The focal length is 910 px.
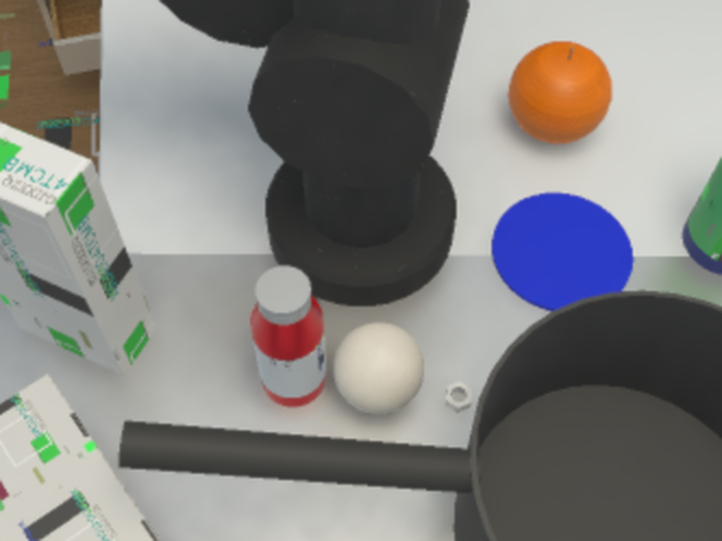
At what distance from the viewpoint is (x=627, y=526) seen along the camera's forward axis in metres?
0.54

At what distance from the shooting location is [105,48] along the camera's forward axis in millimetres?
750

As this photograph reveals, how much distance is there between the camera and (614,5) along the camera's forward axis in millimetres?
784

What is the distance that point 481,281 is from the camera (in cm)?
63.4

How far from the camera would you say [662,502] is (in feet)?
1.80

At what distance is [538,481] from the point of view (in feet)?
1.82

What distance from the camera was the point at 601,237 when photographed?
2.129ft

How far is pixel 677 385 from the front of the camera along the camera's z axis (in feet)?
1.85

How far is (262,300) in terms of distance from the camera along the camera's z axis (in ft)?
1.62
